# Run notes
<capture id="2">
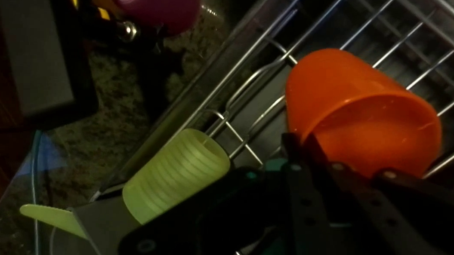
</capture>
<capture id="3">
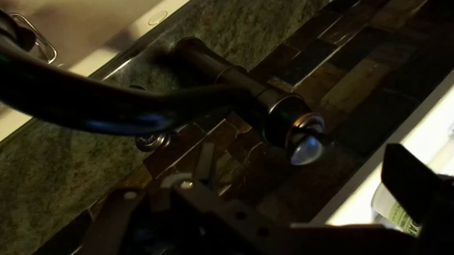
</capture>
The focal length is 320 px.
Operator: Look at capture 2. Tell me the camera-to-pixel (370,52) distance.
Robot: Its depth is about 26.9 cm.
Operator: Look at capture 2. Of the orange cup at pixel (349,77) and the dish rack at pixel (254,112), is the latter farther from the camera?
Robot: Yes
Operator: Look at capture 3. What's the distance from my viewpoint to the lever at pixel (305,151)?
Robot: The depth is 27.4 cm.
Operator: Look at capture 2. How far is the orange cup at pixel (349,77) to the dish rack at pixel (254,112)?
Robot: That's roughly 16.5 cm.
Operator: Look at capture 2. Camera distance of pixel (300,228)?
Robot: Somewhere near 8.4 cm.
